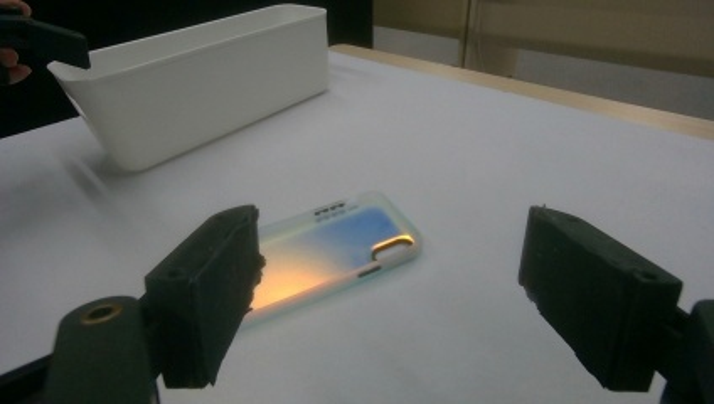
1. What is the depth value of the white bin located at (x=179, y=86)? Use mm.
338
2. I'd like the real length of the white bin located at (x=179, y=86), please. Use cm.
25.7
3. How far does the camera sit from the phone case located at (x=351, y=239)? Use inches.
10.3
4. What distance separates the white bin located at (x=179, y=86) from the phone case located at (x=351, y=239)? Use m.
0.222
